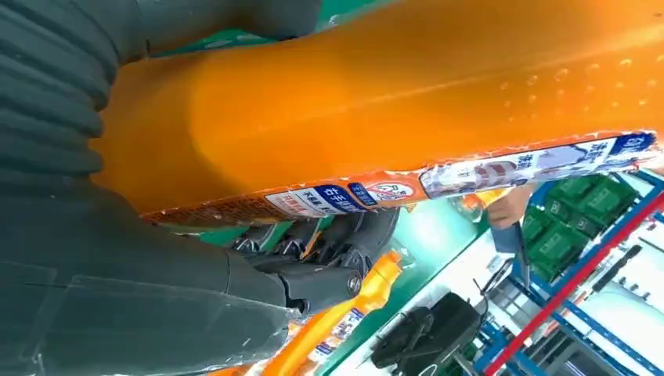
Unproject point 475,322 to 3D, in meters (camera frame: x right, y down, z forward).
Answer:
(0.395, 0.362, 0.923)

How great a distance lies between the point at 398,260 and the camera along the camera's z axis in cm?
51.6

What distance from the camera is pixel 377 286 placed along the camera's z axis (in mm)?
499

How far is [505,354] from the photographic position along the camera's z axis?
208.4cm

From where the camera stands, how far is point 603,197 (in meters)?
2.467

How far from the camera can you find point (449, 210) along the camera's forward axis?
0.632 metres

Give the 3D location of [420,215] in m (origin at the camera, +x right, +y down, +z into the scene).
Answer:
(0.151, 0.043, 0.578)

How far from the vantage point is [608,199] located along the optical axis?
244.9 cm

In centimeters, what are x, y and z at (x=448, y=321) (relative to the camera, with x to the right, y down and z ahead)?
(30.8, 34.7, 89.2)

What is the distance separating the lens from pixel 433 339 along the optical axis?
0.825 m

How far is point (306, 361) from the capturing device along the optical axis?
1.602 feet

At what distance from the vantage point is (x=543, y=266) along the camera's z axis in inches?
93.38
